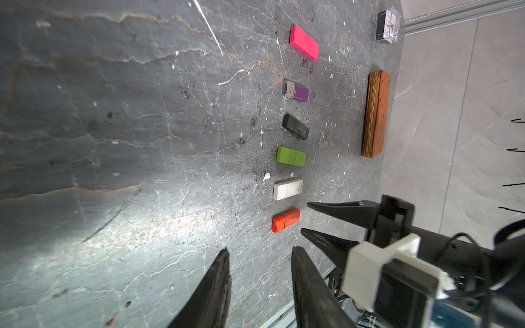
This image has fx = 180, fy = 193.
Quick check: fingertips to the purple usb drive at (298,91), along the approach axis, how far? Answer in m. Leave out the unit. 0.173
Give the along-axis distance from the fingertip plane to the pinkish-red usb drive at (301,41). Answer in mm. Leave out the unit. 190
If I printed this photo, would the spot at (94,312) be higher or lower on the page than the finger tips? lower
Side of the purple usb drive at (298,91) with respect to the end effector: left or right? right
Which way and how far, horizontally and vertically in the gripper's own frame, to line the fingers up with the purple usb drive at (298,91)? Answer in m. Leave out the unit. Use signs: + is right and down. [0.045, -0.053]
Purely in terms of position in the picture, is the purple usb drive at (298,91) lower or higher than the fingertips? higher
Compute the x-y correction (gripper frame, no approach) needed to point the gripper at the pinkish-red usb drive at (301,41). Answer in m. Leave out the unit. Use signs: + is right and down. [0.048, -0.104]
